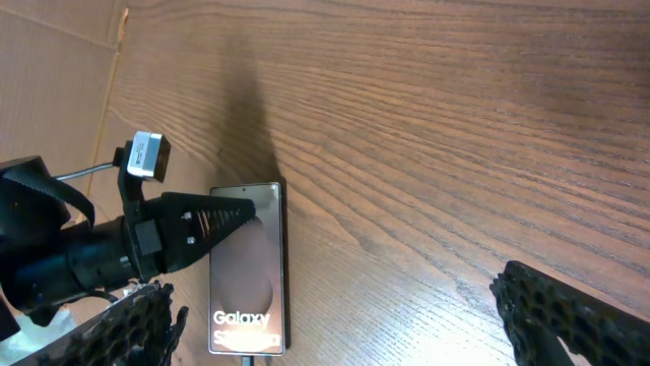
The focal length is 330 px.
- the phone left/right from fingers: left: 3 inches
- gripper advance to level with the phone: 8 inches
